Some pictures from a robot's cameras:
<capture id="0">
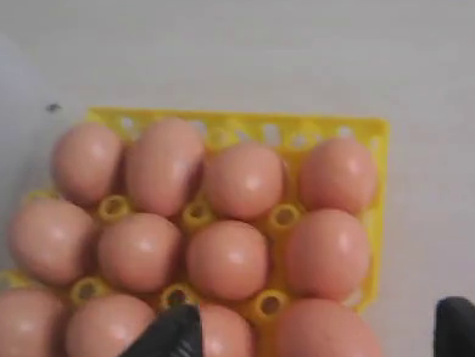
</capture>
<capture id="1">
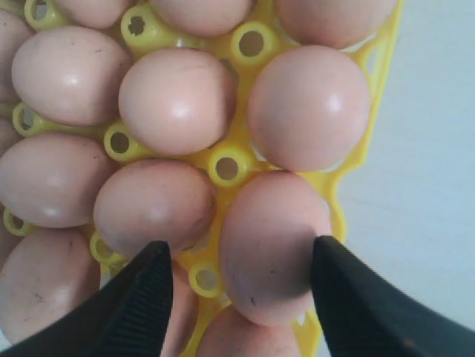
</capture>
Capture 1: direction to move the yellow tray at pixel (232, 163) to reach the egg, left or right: right
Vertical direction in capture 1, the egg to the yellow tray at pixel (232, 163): down.
